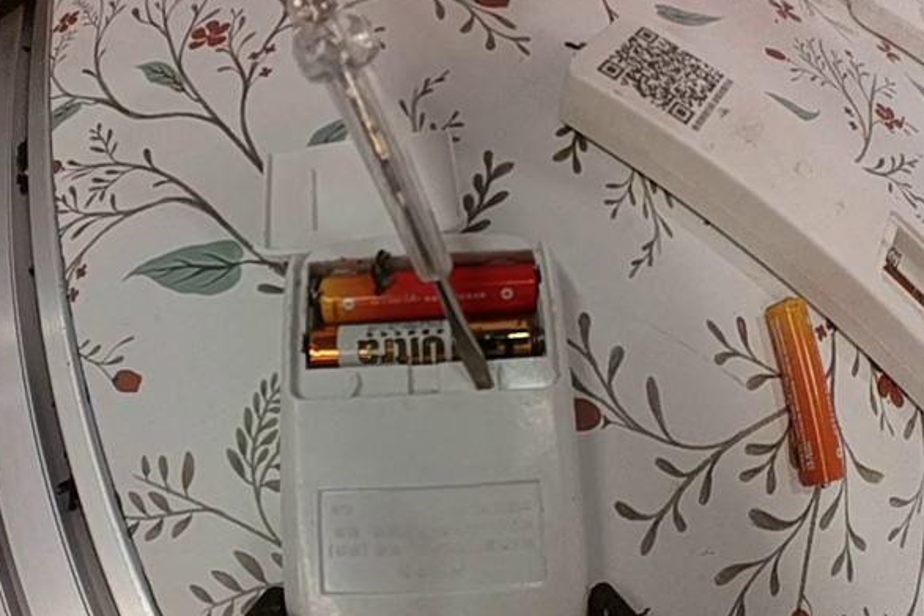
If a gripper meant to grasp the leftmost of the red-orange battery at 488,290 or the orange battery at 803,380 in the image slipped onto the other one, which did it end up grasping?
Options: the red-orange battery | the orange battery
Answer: the orange battery
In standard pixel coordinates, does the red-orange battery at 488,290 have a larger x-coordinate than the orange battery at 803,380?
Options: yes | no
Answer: no
